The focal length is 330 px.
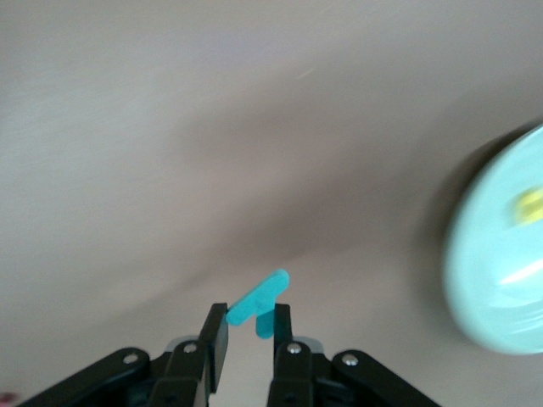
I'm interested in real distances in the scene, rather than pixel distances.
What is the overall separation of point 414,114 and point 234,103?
0.410ft

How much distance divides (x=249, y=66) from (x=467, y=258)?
0.219 meters

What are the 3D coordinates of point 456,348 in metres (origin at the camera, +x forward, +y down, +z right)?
(0.293, 0.129, 0.165)

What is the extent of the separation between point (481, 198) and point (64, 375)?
1.101 feet

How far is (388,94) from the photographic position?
0.729ft

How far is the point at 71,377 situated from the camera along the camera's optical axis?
100 mm

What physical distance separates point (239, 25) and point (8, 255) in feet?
0.685

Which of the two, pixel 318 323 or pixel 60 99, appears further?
pixel 318 323

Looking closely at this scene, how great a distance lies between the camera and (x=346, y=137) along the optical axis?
0.741 ft

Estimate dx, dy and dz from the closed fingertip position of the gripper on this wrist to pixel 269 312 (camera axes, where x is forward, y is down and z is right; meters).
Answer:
(-0.016, -0.011, 0.009)

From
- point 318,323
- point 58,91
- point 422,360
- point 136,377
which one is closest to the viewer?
point 136,377

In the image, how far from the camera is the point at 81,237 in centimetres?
21.6

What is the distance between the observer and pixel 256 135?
216mm

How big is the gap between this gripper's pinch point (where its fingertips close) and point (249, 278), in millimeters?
80

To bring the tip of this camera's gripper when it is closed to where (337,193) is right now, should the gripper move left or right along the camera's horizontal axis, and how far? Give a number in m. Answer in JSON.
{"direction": "right", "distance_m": 0.056}

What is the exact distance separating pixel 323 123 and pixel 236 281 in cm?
12.9

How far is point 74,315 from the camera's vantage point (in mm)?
230

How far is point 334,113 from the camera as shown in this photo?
0.220 metres

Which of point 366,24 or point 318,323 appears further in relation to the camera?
point 318,323

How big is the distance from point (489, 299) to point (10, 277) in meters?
0.362

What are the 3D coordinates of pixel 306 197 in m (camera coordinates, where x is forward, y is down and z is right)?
(0.233, -0.005, 0.023)

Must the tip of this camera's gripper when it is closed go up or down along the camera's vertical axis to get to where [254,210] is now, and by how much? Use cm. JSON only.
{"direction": "up", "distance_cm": 5.6}

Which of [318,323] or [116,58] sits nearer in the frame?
[116,58]

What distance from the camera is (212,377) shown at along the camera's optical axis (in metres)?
0.127

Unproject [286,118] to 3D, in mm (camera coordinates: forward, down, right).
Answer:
(216, -57, 8)

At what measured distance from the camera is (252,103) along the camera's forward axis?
0.690 feet

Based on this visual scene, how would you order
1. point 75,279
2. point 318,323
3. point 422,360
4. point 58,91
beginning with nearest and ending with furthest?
point 58,91 < point 75,279 < point 318,323 < point 422,360
